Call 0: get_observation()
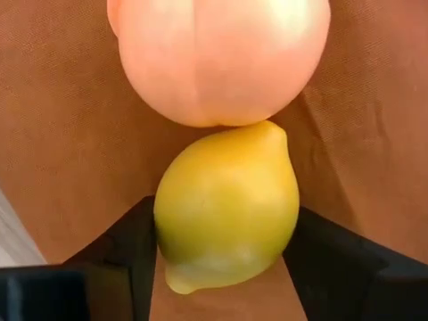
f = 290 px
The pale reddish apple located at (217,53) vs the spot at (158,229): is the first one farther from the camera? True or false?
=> false
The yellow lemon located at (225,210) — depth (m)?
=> about 0.08 m
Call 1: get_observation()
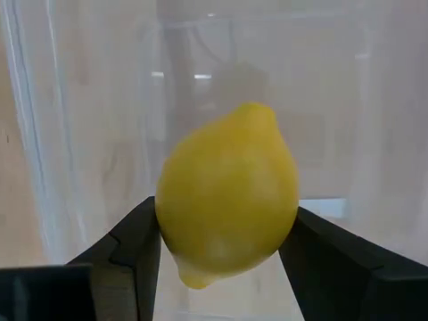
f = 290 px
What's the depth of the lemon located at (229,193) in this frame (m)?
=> about 0.08 m
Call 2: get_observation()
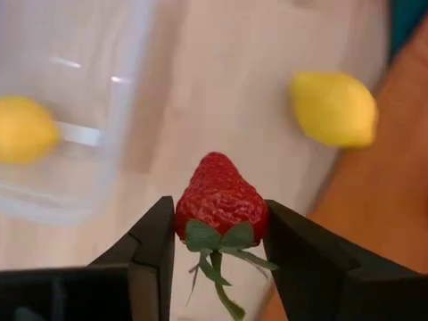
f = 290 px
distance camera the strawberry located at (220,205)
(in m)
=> about 0.09 m
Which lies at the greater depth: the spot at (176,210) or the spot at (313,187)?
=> the spot at (313,187)
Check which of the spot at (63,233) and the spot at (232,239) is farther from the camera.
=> the spot at (63,233)
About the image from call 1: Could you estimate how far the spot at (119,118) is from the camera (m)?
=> about 0.17 m
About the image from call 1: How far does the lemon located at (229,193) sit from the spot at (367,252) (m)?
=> about 0.04 m
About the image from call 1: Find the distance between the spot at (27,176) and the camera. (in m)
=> about 0.18 m
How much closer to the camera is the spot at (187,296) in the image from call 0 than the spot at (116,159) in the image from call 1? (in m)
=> 0.05 m
